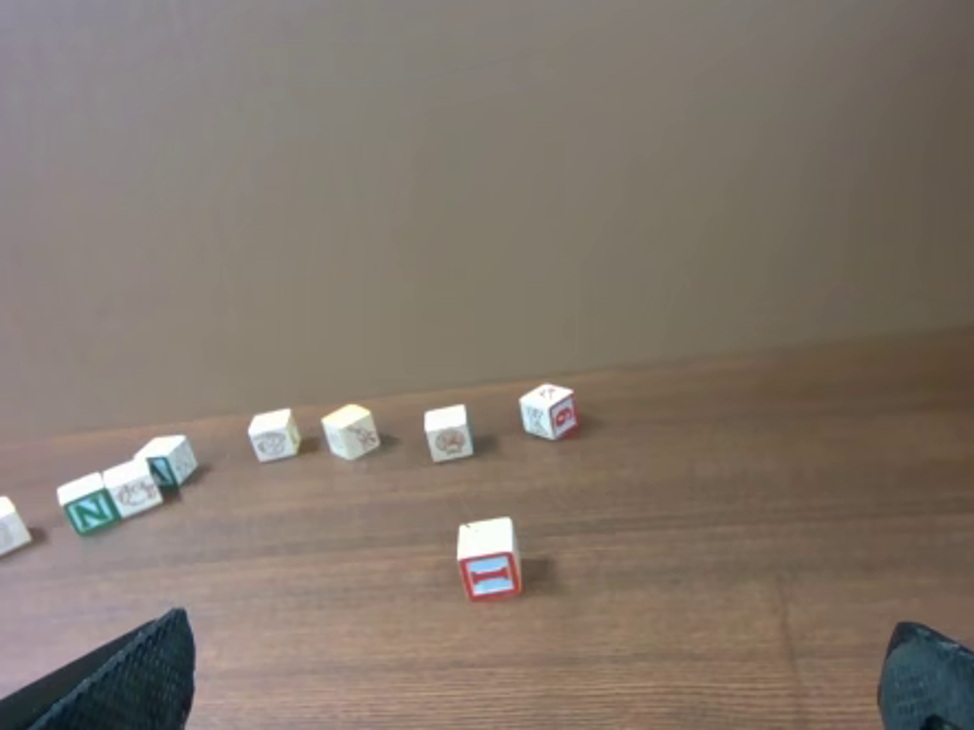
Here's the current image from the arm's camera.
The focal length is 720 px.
- Left/right offset of the red-faced cube at column 548, row 405 with respect to the end effector (centimetres)? Use signs: + is left.
= -0.5
- Along the gripper's forward direction, how far do the fingertips have left to the red-faced cube at column 548, row 405 (centimetres)?
= 39.6
